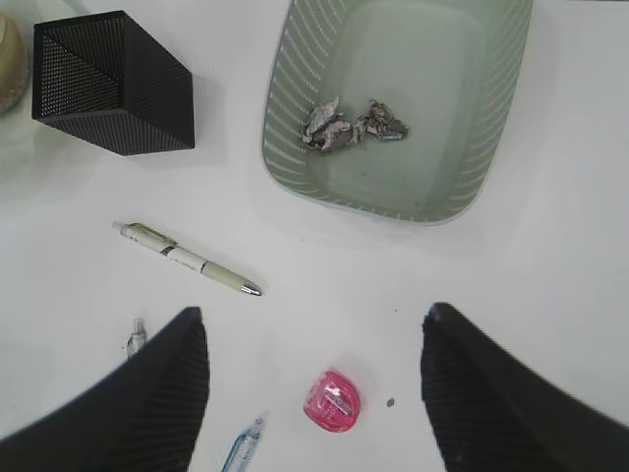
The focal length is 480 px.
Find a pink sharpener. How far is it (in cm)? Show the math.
Location: (333, 401)
Edge pixels: (312, 386), (357, 419)
Size in pixels = √((357 - 312)² + (419 - 386)²) = 56 px
True size ≈ 4.2 cm
Depth = focal length · true size / size in pixels = 480 · 4.2 / 56 = 36.0 cm
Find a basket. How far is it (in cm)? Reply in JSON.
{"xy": [296, 118], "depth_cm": 38.4}
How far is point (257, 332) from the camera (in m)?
0.40
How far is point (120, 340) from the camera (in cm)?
42.5
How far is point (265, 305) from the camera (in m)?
0.40
